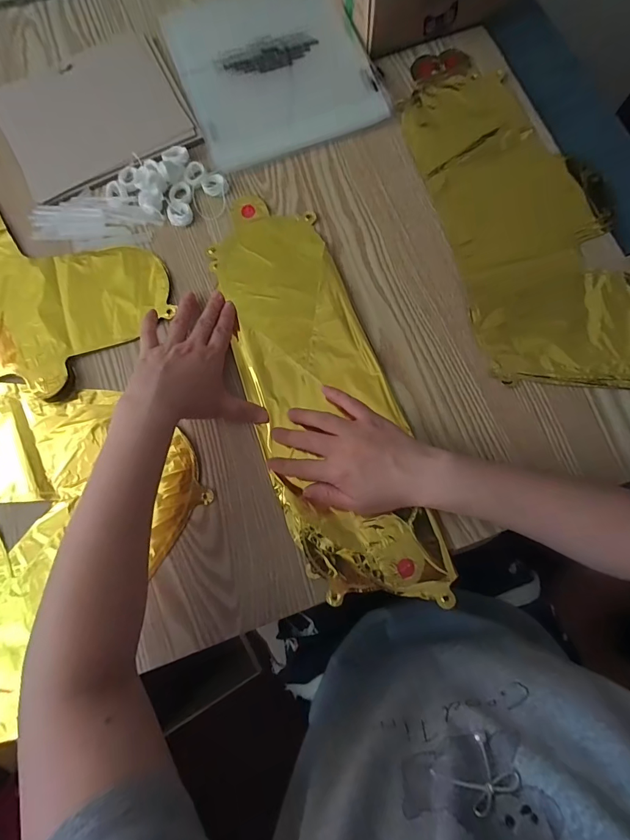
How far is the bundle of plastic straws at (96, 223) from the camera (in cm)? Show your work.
Edge pixels: (31, 227), (164, 217)
Physical size ≈ 14.5 cm
Apparent size = √((164 − 31)² + (227 − 217)²) = 133 px
Focal length ≈ 390 px
Depth = focal length × physical size ÷ apparent size = 390 × 14.5 ÷ 133 = 42.5 cm
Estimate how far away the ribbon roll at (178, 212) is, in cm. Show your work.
Edge pixels: (166, 213), (193, 213)
Physical size ≈ 2.9 cm
Apparent size = 193 − 166 = 27 px
Depth = focal length × physical size ÷ apparent size = 390 × 2.9 ÷ 27 = 41.9 cm
